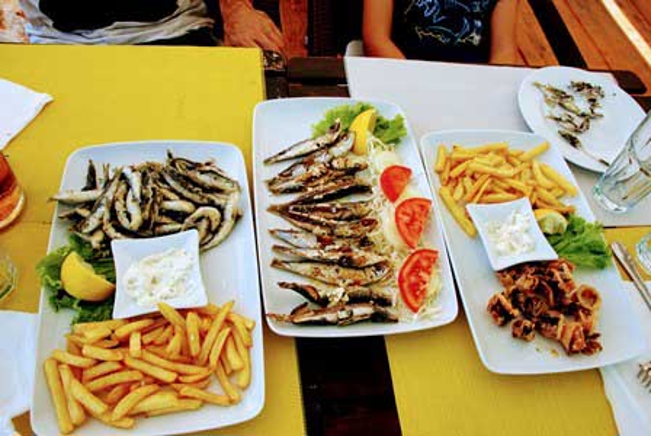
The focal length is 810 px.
the green lettuce garnish seen at (352, 111) → the small white bowl seen at (148, 249) length (centimetres): 34.0
the small white bowl seen at (148, 249) depth estimate (centimetres): 86.4
range to the french fry seen at (172, 365) (centimetres): 78.1
camera range to the rectangular white platter seen at (487, 282) (centimetres): 92.5
real distance the rectangular white platter seen at (487, 282) to the french fry seen at (172, 365) (centimetres): 36.8
real distance the spot at pixel (446, 289) to the pile of french fries seen at (497, 179) (centimetres): 19.0
